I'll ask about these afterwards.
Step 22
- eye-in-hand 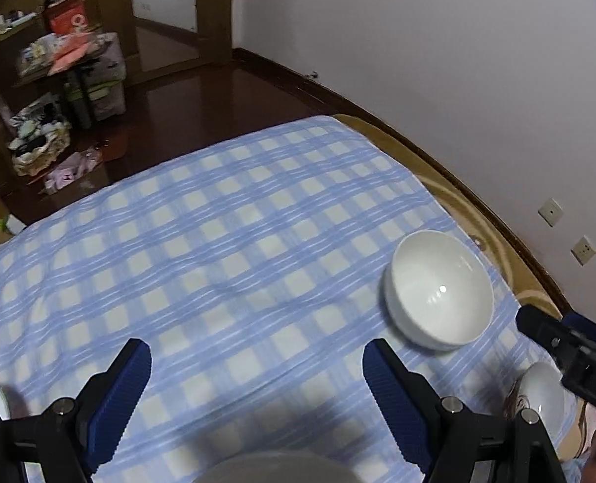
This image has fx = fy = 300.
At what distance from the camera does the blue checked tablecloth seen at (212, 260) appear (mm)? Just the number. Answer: 346
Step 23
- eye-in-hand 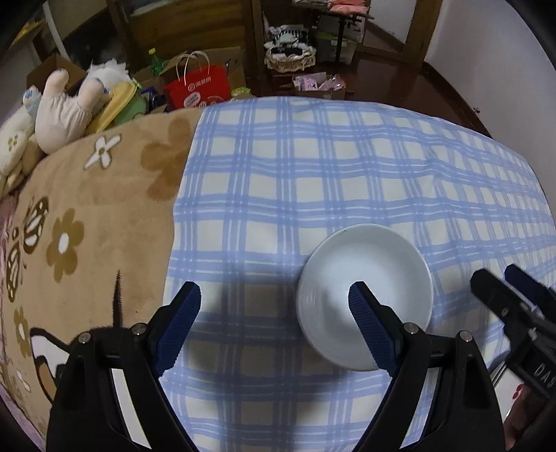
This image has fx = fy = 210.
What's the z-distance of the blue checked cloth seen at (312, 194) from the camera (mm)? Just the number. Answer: 223
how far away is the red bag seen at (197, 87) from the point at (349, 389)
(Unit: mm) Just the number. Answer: 885
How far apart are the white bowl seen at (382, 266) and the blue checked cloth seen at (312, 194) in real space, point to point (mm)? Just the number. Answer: 103
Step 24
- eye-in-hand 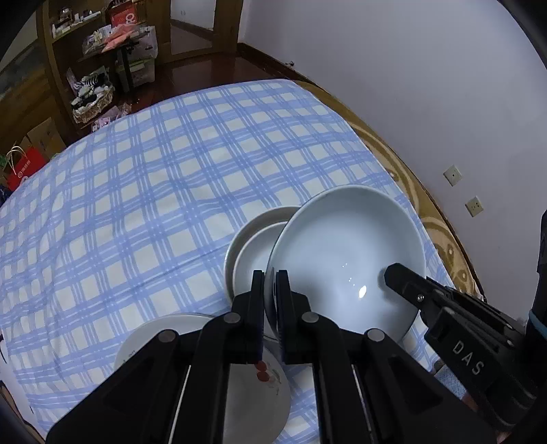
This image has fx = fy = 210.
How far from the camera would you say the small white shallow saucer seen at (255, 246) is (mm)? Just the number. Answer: 193
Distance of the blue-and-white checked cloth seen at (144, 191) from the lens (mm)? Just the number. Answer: 261
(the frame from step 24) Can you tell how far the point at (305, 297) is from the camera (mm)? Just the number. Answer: 95
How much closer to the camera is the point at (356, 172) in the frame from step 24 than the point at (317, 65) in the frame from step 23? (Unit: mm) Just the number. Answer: 690
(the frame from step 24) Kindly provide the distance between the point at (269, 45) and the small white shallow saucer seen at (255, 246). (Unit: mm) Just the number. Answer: 1883
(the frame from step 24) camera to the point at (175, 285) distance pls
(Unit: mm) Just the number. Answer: 218
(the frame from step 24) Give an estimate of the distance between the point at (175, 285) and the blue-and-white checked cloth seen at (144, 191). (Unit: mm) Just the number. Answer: 144
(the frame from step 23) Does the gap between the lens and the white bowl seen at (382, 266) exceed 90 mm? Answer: Yes.
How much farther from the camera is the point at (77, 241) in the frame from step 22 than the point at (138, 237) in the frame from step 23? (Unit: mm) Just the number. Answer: 115
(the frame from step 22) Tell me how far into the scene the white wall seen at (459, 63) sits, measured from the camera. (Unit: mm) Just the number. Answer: 899
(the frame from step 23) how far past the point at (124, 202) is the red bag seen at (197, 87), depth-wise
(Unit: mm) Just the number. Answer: 398
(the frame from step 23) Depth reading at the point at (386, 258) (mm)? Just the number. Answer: 167
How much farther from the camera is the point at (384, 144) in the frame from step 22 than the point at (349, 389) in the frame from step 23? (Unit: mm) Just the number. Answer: 425
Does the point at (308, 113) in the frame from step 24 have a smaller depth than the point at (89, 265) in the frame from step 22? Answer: No.
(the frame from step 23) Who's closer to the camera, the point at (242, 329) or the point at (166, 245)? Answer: point at (242, 329)
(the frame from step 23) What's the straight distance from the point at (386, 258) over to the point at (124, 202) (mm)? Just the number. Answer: 305
